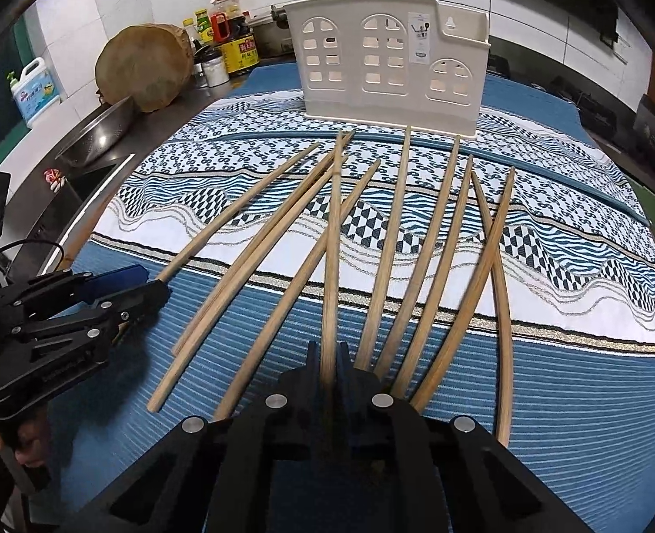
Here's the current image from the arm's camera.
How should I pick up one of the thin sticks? Grip one gently around its middle and lift slowly so the sticks touching it don't get dragged along.
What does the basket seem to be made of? It seems to be made of molded plastic.
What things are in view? There are wooden sticks, a patterned cloth, a light grey basket, a round wooden board, a metal bowl, a sink, bottles and black gripper parts.
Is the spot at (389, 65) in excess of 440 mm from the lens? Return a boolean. false
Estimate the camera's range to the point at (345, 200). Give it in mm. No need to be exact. It's 187 mm away.
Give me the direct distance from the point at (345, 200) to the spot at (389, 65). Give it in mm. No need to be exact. About 146 mm, straight-line.
